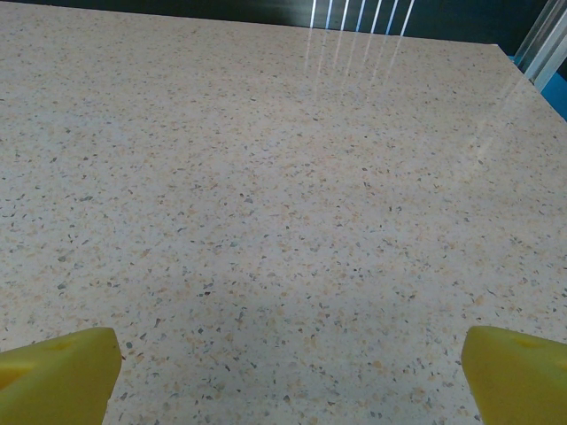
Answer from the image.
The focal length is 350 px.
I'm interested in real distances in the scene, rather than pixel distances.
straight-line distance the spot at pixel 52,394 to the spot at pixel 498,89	16.5 inches.
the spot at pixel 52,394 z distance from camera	2.8 inches.
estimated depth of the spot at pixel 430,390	6.3 inches.
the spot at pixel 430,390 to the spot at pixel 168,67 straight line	12.8 inches.
